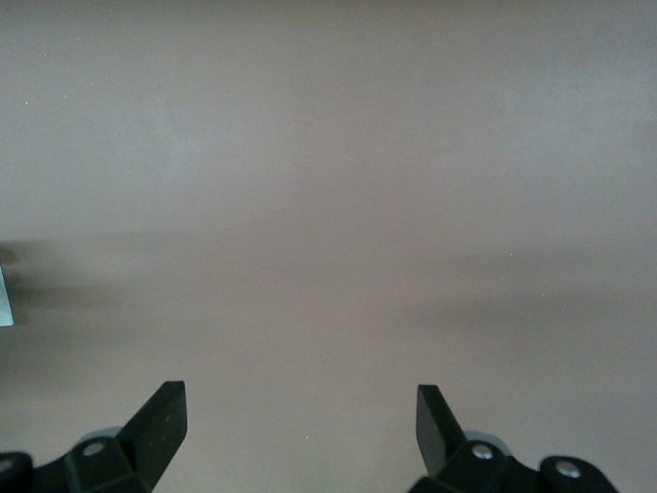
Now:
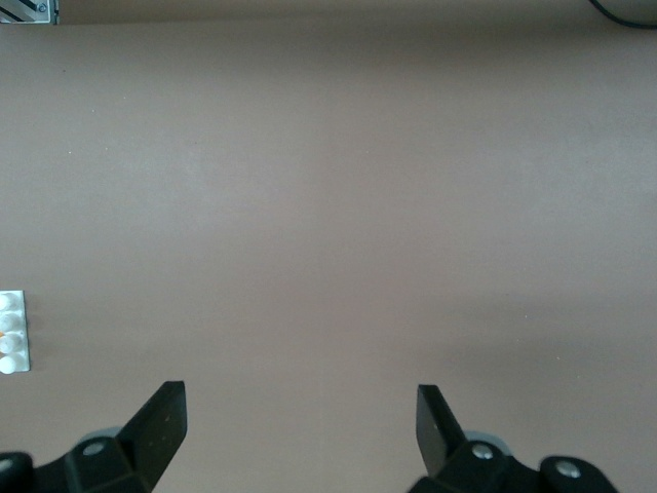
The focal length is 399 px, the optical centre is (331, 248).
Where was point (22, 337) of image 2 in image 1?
[1, 293]
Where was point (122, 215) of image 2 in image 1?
[91, 167]
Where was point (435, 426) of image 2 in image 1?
on the gripper
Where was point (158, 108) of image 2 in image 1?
[116, 49]
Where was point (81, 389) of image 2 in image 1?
[69, 346]
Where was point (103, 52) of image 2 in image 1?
out of view
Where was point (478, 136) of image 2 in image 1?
[460, 64]
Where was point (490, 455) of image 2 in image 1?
on the gripper
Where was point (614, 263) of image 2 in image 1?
[601, 195]
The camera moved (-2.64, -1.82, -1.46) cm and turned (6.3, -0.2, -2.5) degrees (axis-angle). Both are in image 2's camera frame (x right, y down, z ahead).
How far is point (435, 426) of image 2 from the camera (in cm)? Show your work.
Same point in image 1: it moves with the camera, so can't triangulate
Depth by eye ≈ 11.9 cm
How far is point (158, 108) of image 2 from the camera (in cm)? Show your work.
Same point in image 1: (116, 49)
Lens distortion: small
With the camera's turn undone = (116, 49) rotated by (-6.3, 0.2, 2.5) degrees = (135, 93)
Shift in x = 135 − 158 = -23 px
Pixels from centre = 135 − 331 = -196 px
Depth = (focal length × move right − pixels from centre × move ahead) ÷ shift = (399 × (-2.64) − (-196) × (-1.46)) ÷ (-23) = (-1053.36 − 286.16) ÷ (-23) = -1339.52 ÷ (-23) = 58.2 cm
